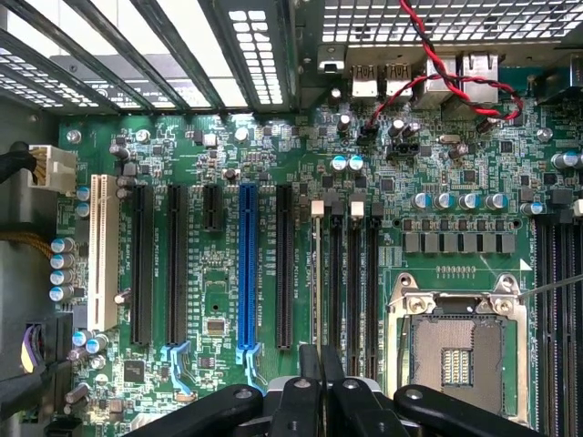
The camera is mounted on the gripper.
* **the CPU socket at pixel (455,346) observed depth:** 19.7 cm
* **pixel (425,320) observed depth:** 19.8 cm
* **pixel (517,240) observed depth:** 19.9 cm
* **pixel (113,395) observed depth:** 20.7 cm
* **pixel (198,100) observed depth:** 19.5 cm
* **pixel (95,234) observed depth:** 19.5 cm
